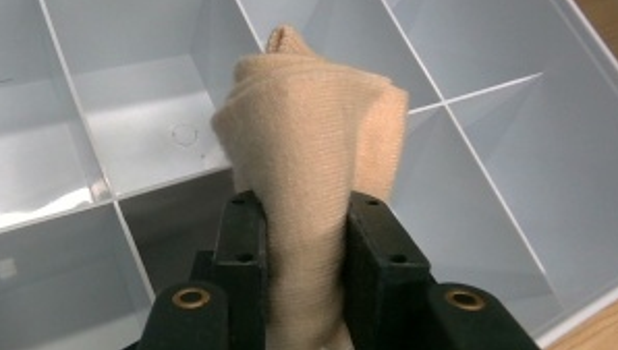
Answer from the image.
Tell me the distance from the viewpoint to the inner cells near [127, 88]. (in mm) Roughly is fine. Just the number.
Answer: 187
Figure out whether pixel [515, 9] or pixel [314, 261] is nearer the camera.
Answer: pixel [314, 261]
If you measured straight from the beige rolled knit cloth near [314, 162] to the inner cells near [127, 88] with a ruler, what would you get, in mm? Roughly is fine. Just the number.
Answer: 129
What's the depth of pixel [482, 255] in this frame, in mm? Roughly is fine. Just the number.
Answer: 178
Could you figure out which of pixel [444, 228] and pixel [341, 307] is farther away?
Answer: pixel [444, 228]
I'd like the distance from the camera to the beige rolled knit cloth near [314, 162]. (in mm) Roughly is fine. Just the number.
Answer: 90
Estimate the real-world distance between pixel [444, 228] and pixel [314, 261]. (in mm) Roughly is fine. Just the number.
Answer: 113
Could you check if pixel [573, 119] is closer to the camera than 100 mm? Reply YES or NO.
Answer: NO.
